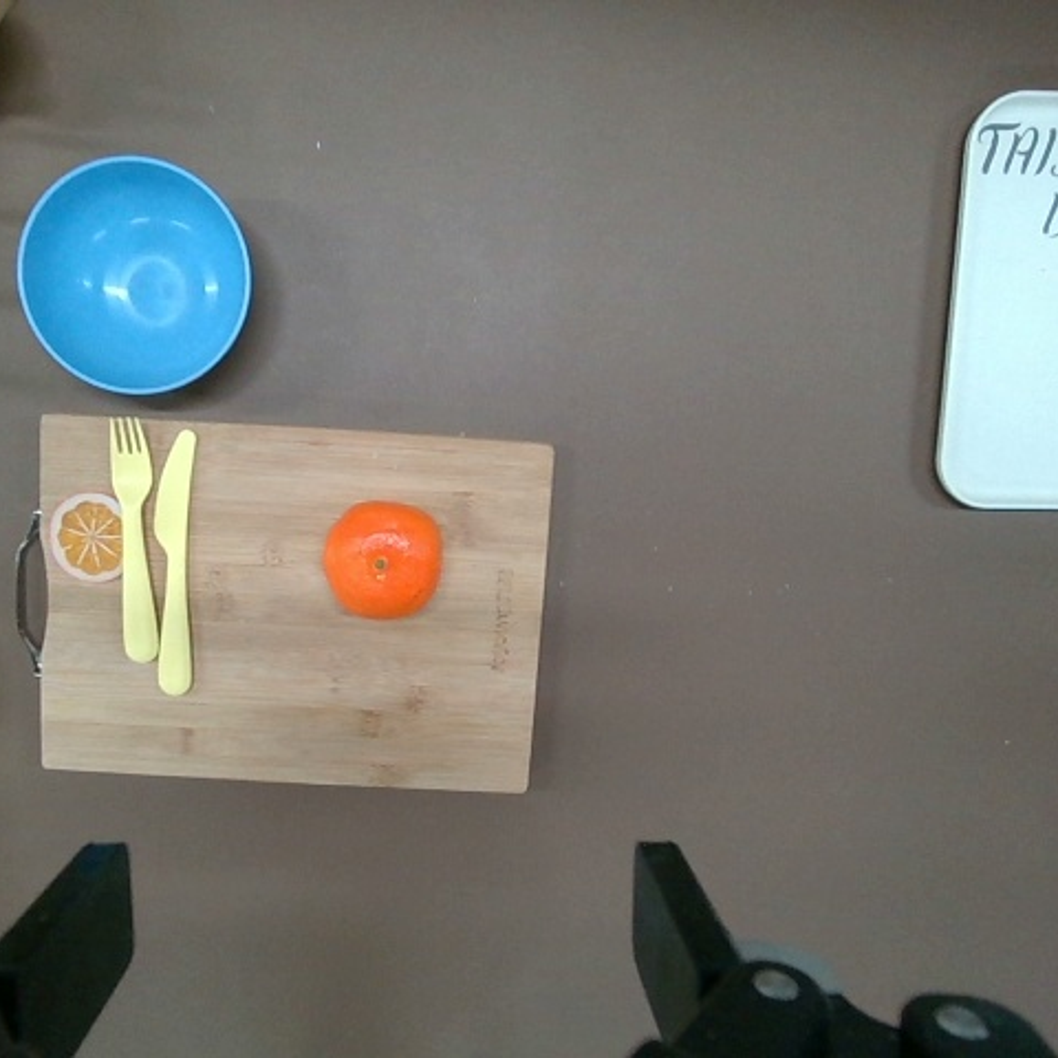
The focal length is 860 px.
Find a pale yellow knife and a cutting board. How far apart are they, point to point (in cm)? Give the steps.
Pale yellow knife: at (175, 490), depth ≈ 54.6 cm
Cutting board: at (311, 693), depth ≈ 56.9 cm
Difference across the image ≈ 15.8 cm
Depth difference = 56.9 − 54.6 = 2.3 cm
Total distance = √(difference across the image² + depth difference²) = √(15.8² + 2.3²) = 16.0 cm
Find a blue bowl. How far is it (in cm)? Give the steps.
Location: (131, 263)
Opposite edges: (134, 157), (134, 393)
Size in the image = 393 − 157 = 236 px
Actual size ≈ 13.5 cm
Distance from the camera = focal length × actual size ÷ size in the image = 860 × 13.5 ÷ 236 = 49.2 cm
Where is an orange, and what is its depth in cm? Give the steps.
Location: (384, 545)
Opposite edges: (383, 501), (383, 618)
Size in the image = 618 − 501 = 117 px
Actual size ≈ 7.0 cm
Distance from the camera = focal length × actual size ÷ size in the image = 860 × 7.0 ÷ 117 = 51.5 cm
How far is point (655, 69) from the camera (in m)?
0.54
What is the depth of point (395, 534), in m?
0.51
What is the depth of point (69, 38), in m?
0.53
